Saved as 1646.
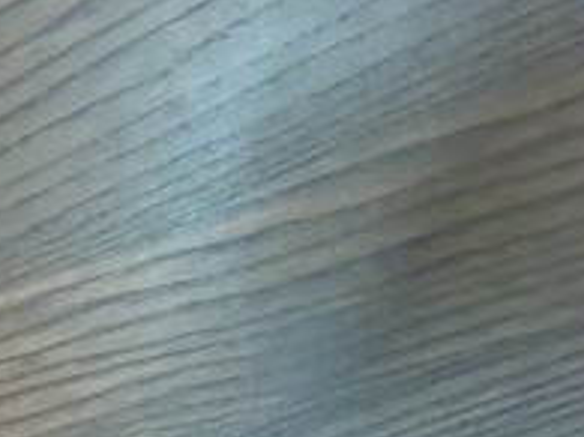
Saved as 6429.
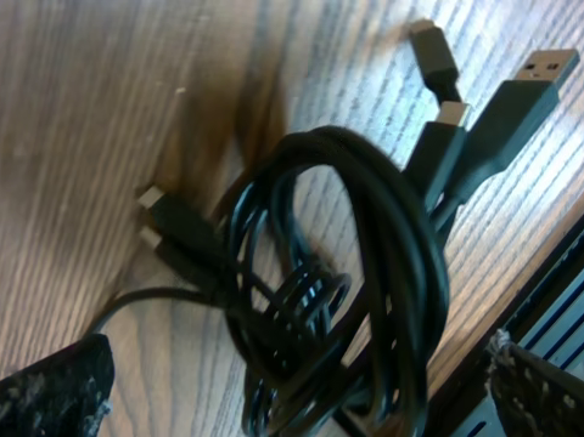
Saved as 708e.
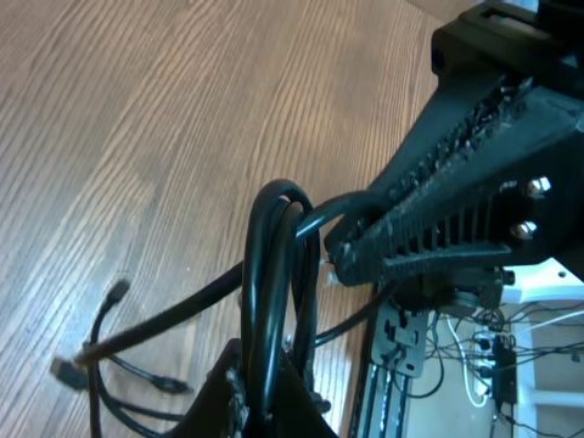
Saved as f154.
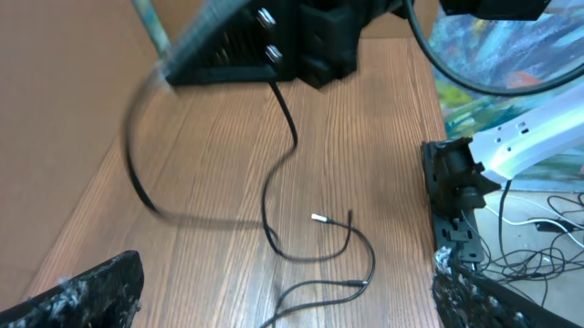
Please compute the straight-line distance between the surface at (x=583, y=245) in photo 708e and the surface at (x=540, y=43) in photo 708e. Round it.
The real-world distance between the surface at (x=583, y=245) in photo 708e and the surface at (x=540, y=43) in photo 708e is approximately 0.07 metres.
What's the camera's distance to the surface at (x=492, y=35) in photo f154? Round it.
The surface at (x=492, y=35) in photo f154 appears at a camera distance of 0.84 metres.
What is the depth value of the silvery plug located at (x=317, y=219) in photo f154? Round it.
The silvery plug located at (x=317, y=219) in photo f154 is at a depth of 0.57 metres.
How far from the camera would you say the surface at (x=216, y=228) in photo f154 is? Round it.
From the lens, the surface at (x=216, y=228) in photo f154 is about 0.58 metres away.
